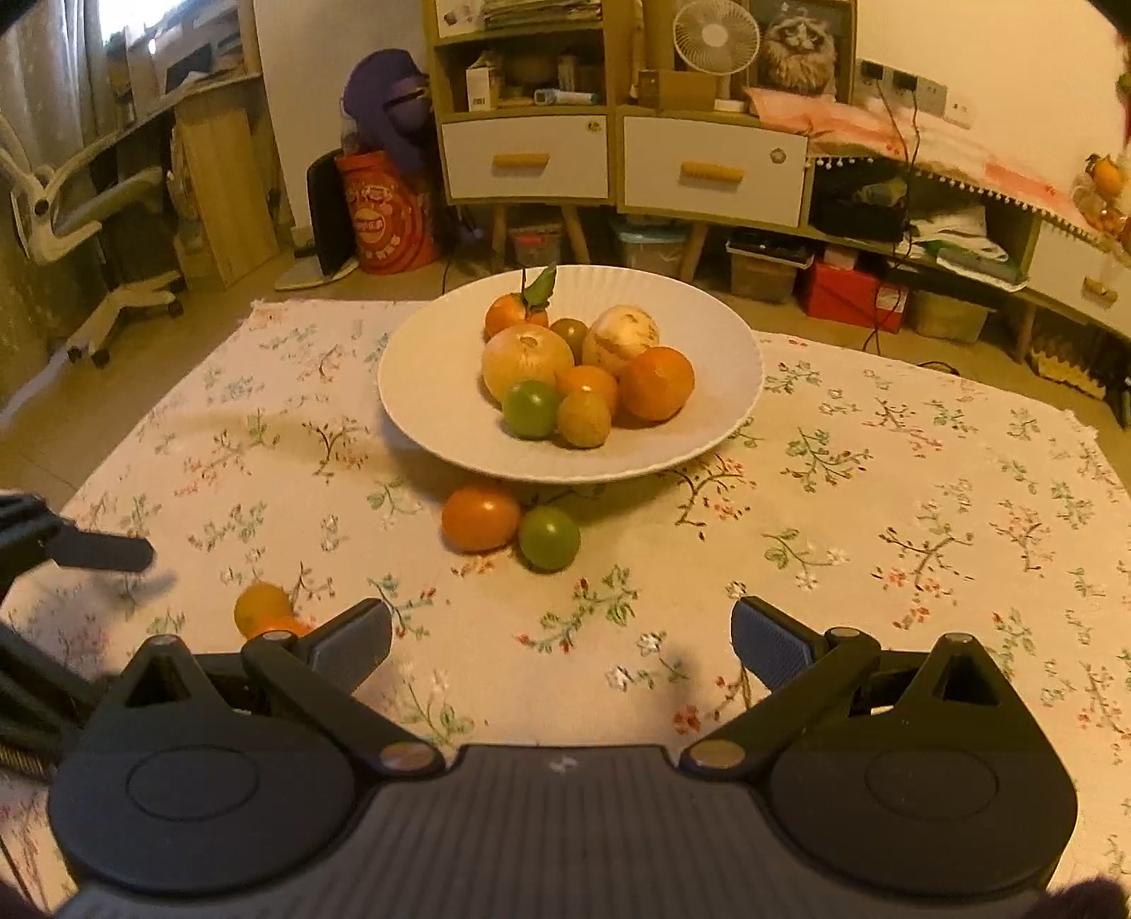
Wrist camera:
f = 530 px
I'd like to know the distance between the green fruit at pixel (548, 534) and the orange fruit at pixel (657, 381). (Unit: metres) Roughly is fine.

0.09 m

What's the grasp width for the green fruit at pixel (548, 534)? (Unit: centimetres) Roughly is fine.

3 cm

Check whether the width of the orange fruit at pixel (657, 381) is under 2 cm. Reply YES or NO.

NO

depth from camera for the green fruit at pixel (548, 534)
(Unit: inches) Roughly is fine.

9 in

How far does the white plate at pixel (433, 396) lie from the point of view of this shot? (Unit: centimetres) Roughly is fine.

28 cm

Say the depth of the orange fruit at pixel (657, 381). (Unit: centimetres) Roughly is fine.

24 cm

